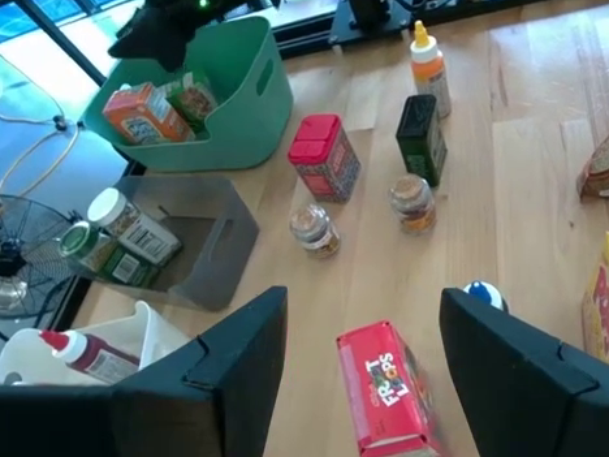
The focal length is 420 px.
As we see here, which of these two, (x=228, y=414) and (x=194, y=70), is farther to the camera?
(x=194, y=70)

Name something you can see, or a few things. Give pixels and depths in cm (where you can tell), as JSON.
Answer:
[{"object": "orange-capped bottle", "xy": [427, 69], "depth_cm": 44.7}, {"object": "blue-capped bottle", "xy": [484, 297]}, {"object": "red tin", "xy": [324, 156], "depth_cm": 43.5}, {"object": "black pepper tin", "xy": [420, 139], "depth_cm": 39.6}]

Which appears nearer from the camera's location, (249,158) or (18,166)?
(249,158)

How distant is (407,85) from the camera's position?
1.826 feet

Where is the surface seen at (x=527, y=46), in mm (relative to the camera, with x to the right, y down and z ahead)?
(277, -226, 508)

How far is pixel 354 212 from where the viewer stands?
0.48 m

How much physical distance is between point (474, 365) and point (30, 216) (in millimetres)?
1905

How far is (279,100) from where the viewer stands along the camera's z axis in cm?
57.2

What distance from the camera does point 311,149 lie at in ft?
1.45

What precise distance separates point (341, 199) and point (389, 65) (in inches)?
9.39

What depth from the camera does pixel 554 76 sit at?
467 millimetres

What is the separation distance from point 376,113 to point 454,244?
22.6cm

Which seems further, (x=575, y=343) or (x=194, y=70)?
(x=194, y=70)

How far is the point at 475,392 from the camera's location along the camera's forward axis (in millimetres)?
84

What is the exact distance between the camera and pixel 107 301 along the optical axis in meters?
0.56

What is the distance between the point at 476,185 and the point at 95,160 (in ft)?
8.18

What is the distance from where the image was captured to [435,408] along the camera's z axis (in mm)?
336

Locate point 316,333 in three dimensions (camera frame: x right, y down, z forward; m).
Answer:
(0.013, 0.105, 0.417)
